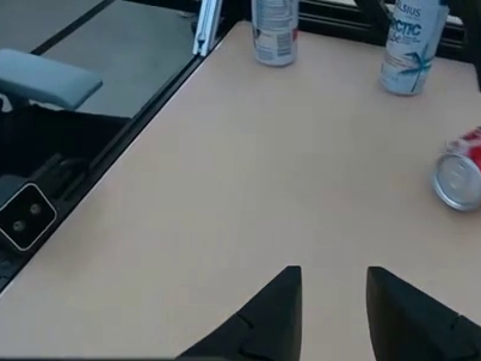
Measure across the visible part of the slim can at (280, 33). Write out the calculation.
True size ≈ 5.4 cm
Edges: (253, 33), (297, 33)
Size in pixels = 297 - 253 = 44 px
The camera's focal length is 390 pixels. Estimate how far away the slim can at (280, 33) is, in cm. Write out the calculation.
Depth = focal length · true size / size in pixels = 390 · 5.4 / 44 = 47.9 cm
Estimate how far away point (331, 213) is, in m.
0.350
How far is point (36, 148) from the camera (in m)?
0.610
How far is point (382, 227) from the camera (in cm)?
34.2
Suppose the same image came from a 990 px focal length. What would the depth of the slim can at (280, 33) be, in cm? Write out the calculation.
Depth = focal length · true size / size in pixels = 990 · 5.4 / 44 = 121.5 cm
